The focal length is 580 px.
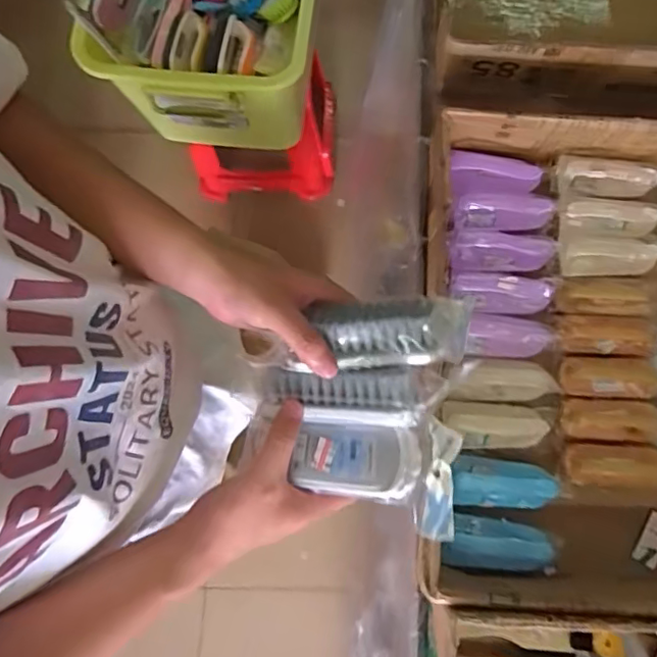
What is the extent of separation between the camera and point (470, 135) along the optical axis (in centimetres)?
77.8

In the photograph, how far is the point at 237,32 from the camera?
92.0 centimetres

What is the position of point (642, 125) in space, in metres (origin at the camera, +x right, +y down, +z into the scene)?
(0.410, -0.264, 0.714)

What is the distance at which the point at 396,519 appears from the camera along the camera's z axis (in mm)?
1319

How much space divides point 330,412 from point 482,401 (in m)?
0.37

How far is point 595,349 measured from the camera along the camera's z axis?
0.75m

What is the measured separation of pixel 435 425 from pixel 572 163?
20.69 inches

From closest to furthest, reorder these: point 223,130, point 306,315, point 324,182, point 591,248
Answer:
1. point 306,315
2. point 591,248
3. point 223,130
4. point 324,182

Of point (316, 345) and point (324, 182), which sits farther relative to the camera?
point (324, 182)

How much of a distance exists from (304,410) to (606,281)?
52.7 cm

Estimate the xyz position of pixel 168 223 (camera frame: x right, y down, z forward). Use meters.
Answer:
(-0.125, -0.084, 0.460)

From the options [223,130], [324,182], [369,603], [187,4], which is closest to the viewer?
[187,4]

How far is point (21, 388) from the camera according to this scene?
32.8 cm

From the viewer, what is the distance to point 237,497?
17.41 inches

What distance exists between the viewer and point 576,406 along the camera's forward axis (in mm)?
753

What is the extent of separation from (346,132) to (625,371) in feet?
3.79

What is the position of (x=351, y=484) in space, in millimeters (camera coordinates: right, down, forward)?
(19, 117, 452)

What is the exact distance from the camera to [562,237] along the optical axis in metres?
0.78

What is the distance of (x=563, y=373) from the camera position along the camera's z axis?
75.2cm

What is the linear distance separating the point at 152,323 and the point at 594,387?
55.9 cm

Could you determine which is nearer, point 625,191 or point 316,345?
point 316,345

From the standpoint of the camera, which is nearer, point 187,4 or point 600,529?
point 600,529

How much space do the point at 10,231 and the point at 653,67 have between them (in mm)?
805
